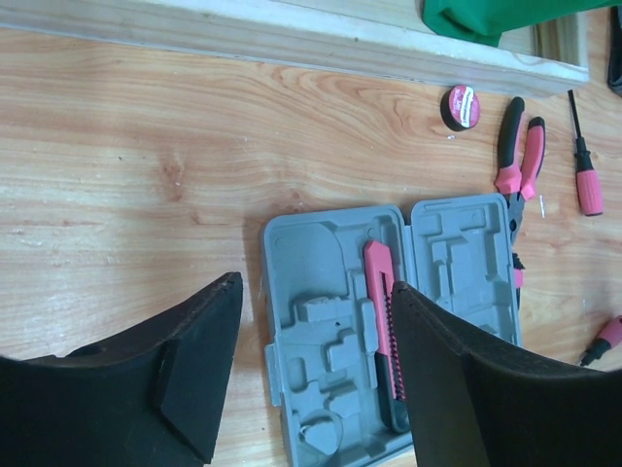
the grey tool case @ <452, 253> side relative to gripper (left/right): Right
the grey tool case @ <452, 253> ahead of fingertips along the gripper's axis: 12.9 cm
